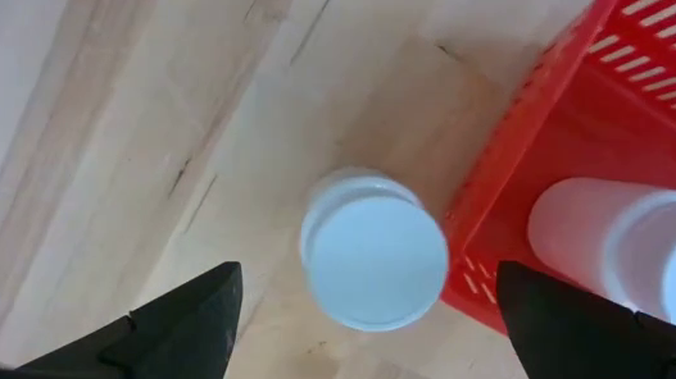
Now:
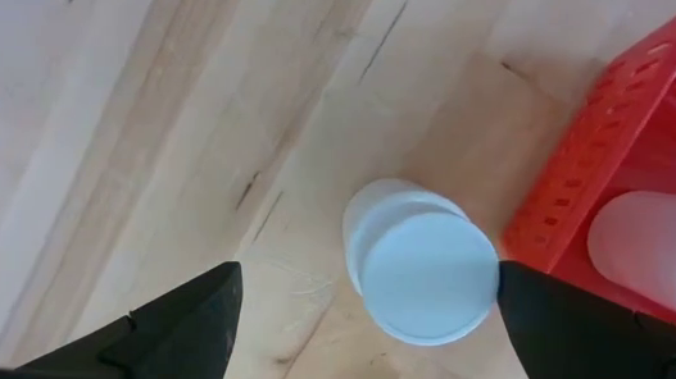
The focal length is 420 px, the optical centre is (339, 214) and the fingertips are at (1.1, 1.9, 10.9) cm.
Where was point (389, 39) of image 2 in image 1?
[320, 22]
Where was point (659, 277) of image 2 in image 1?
[585, 260]
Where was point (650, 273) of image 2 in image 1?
[578, 256]
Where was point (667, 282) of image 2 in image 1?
[591, 264]
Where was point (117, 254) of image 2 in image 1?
[49, 239]
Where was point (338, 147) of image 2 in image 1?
[270, 133]
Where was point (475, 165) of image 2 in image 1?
[411, 149]
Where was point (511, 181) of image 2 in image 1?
[448, 164]
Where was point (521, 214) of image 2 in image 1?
[457, 196]
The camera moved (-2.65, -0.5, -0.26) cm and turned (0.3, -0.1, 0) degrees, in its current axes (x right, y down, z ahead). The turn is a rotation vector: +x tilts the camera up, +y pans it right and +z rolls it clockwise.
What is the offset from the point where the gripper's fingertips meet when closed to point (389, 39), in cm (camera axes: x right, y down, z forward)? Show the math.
Match in image 1: (320, 22)
Lens distortion: small
Without the rotation = (320, 22) rotated by (-0.3, 0.1, 0) degrees = (321, 25)
Disparity in x = 321 - 389 = -68 px
Pixels from centre = 321 - 339 = -18 px
Depth = (focal length * move right - pixels from centre * move ahead) / disparity = (420 * (-2.65) - (-18) * (-0.26)) / (-68) = (-1113 - 4.68) / (-68) = -1117.68 / (-68) = 16.4 cm
Right of the camera = (x - centre x) * depth / focal length = (389 - 339) * 16.4 / 420 = 2.0 cm
Down from the camera = (y - centre y) * depth / focal length = (39 - 214) * 16.4 / 420 = -6.8 cm
Offset = (right, down, depth) - fingertips = (2.0, -6.8, 16.4) - (1.1, 1.9, 10.9) = (0.9, -8.7, 5.5) cm
Would closing now pinch that exact spot? no
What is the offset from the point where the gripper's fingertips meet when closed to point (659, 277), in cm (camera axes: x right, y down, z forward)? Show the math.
Match in image 1: (585, 260)
Lens distortion: small
Without the rotation = (585, 260) rotated by (-0.3, 0.1, 0) degrees = (586, 262)
Disparity in x = 586 - 659 = -73 px
Pixels from centre = 586 - 339 = 247 px
Depth = (focal length * move right - pixels from centre * move ahead) / disparity = (420 * (-2.65) - 247 * (-0.26)) / (-73) = (-1113 - (-64.22)) / (-73) = -1048.78 / (-73) = 14.4 cm
Right of the camera: about 11.2 cm
Down from the camera: about 2.2 cm
Offset = (right, down, depth) - fingertips = (11.2, 2.2, 14.4) - (1.1, 1.9, 10.9) = (10.1, 0.3, 3.5) cm
Would closing now pinch that exact spot? no
